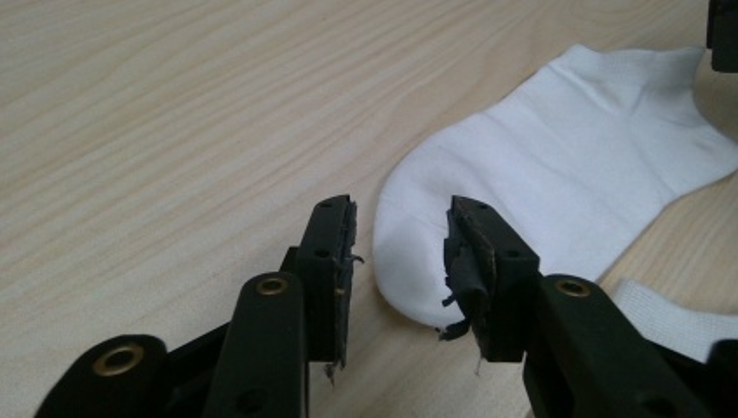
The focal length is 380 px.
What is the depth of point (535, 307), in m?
0.069
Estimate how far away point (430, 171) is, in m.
0.146
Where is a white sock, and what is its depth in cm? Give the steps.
Position in the image: (596, 143)
Opposite edges: (499, 103), (603, 268)
Size in the image = sqrt((603 - 499)^2 + (268 - 103)^2) = 195 px
True size ≈ 8.6 cm
Distance from the camera = focal length * true size / size in the image = 380 * 8.6 / 195 = 16.8 cm
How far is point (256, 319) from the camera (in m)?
0.060
